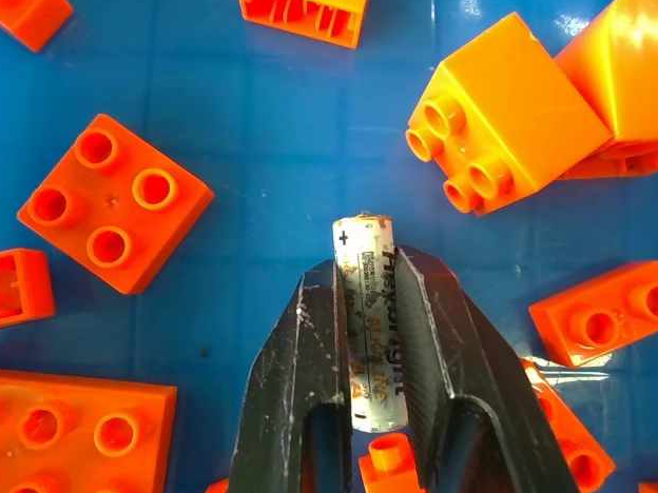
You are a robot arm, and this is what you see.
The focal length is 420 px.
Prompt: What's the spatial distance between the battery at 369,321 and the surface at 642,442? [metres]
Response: approx 0.078 m

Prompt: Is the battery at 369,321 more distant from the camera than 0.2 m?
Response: No.

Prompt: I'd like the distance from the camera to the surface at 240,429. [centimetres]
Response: I'd say 5.8 cm.

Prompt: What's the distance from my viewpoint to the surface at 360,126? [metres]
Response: I'd estimate 0.111 m.

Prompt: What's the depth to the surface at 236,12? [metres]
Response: It's roughly 0.112 m from the lens.

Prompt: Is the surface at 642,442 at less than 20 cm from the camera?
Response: Yes.

